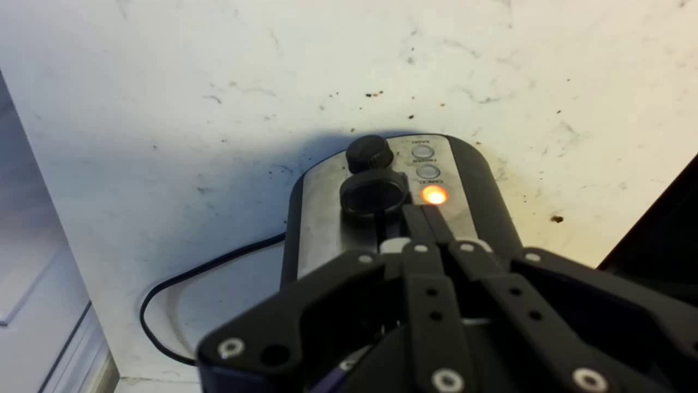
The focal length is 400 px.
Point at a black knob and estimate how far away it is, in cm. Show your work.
Location: (369, 153)
Edges: (345, 157), (389, 149)
Span in pixels = sqrt((389 - 345)^2 + (157 - 149)^2) = 45 px
Actual span: about 2.7 cm
Depth = focal length * actual span / span in pixels = 400 * 2.7 / 45 = 24.0 cm
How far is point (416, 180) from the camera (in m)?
0.23
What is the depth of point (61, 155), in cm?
28.6
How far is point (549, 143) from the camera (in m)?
0.29
